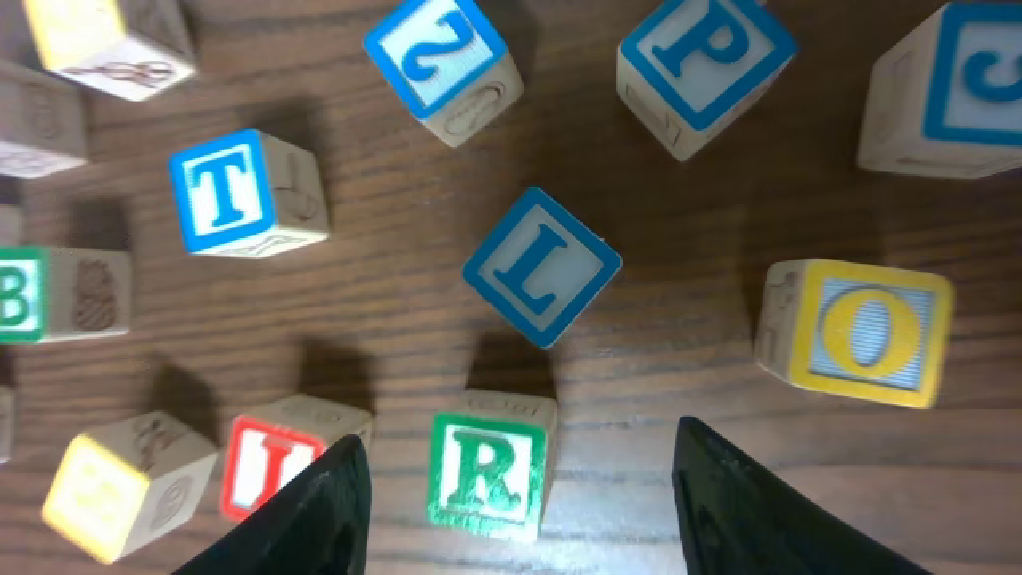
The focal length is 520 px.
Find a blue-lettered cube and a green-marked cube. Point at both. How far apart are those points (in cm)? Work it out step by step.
Blue-lettered cube: pixel (540, 269), depth ~ 12.9 cm
Green-marked cube: pixel (495, 433), depth ~ 13.1 cm
Gap in the image plane ~ 4.3 cm
Depth gap = 13.1 - 12.9 = 0.2 cm
Distance = sqrt(gap in the image plane**2 + depth gap**2) = sqrt(4.3**2 + 0.2**2) = 4.3 cm
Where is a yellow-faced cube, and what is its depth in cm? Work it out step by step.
Position in the image: (136, 465)
Edge pixels: (68, 446), (185, 521)
Size in pixels = sqrt((185 - 68)**2 + (521 - 446)**2) = 139 px
True size ~ 4.4 cm
Depth = focal length * true size / size in pixels = 520 * 4.4 / 139 = 16.5 cm
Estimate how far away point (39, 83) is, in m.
0.180
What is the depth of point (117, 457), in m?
0.156
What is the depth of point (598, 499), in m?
0.156
